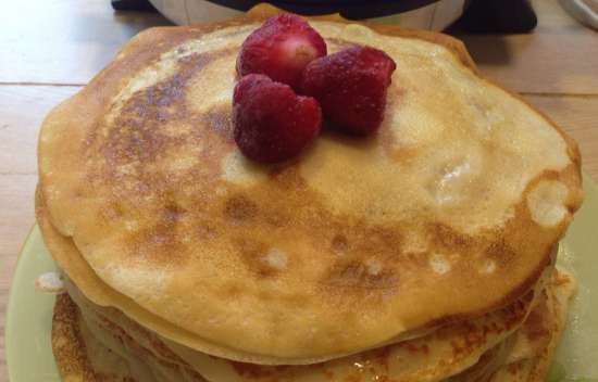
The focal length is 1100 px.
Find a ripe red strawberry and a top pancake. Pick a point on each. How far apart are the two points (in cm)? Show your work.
Ripe red strawberry: pixel (350, 87), depth: about 40.4 cm
Top pancake: pixel (313, 207), depth: about 40.3 cm
Gap across the image: about 4.6 cm
Depth gap = 40.4 - 40.3 = 0.1 cm
Total distance = sqrt(gap across the image^2 + depth gap^2) = sqrt(4.6^2 + 0.1^2) = 4.6 cm
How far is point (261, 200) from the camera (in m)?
0.404
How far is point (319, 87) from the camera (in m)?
0.408
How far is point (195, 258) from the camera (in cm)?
39.0
